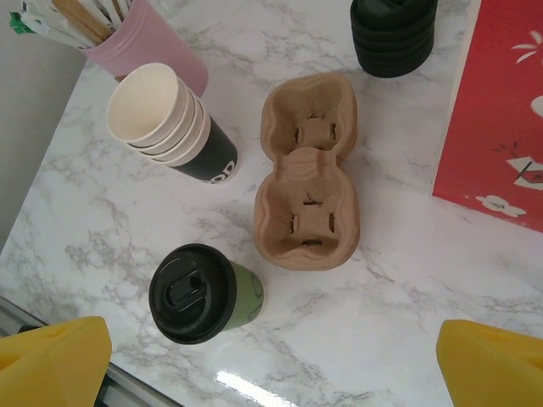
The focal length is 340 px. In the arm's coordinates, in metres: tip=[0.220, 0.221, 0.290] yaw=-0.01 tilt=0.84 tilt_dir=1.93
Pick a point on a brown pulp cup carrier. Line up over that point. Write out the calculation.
Brown pulp cup carrier: pixel (306, 205)
Spot straight below the gripper: (378, 328)
Offset right in the picture: about -0.062 m
Offset up in the picture: about 0.129 m
Picture right, in the arm's axes = (cos(yaw), sin(yaw)) = (cos(-0.01), sin(-0.01)) = (1.000, -0.010)
Picture up, in the arm's axes = (-sin(yaw), cos(yaw)) = (0.010, 1.000)
Move = offset right * picture right + offset up * picture up = -0.062 * (1.000, -0.010) + 0.129 * (0.010, 1.000) = (-0.061, 0.130) m
New position = tip + move = (0.220, 0.221) + (-0.061, 0.130) = (0.159, 0.351) m
Distance to move = sqrt((-0.061)^2 + 0.130^2) = 0.144 m
Lined up already (within 0.02 m)? 0.144 >= 0.02, so no
